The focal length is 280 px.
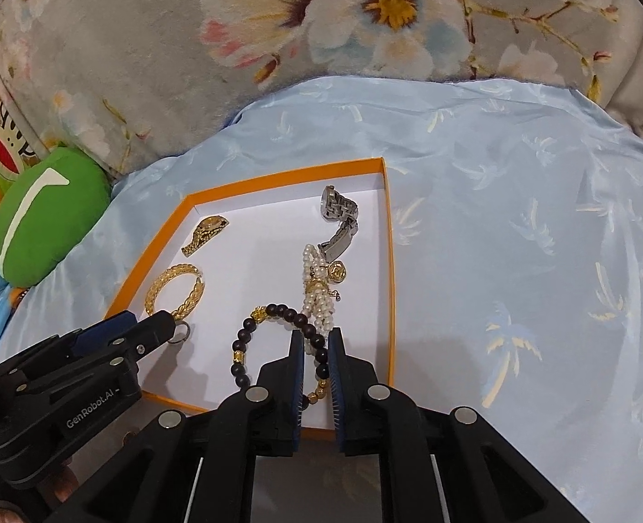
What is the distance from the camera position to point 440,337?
13.7cm

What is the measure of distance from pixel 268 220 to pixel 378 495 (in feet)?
0.736

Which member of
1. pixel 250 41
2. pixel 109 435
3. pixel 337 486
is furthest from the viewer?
pixel 250 41

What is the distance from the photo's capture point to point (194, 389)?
0.147m

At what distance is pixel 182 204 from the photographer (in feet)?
0.876

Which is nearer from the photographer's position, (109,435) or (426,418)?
(426,418)

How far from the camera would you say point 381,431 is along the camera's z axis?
0.064 metres

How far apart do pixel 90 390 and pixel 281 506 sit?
9.7 cm

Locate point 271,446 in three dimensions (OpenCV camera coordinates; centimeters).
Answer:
(-1.3, 4.8, 6.1)

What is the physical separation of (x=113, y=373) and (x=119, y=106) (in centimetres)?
49.9

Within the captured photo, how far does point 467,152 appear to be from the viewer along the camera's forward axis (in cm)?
23.5

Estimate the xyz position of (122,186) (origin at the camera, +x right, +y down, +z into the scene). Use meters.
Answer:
(-0.412, -0.160, 0.467)

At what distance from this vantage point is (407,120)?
265 mm

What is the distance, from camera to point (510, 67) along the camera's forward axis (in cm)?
27.1

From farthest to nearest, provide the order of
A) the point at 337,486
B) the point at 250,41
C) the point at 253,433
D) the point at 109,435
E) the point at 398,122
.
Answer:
the point at 250,41 → the point at 398,122 → the point at 109,435 → the point at 337,486 → the point at 253,433

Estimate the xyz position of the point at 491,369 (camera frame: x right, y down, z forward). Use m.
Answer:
(0.086, 0.053, 0.116)

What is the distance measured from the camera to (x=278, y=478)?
103 millimetres

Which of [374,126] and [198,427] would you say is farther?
[374,126]

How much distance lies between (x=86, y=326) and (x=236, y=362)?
0.210 metres

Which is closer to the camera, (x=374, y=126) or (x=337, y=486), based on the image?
(x=337, y=486)

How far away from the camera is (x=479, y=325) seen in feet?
0.440

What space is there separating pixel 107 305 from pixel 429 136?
14.82 inches

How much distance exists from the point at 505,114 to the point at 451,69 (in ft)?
0.423
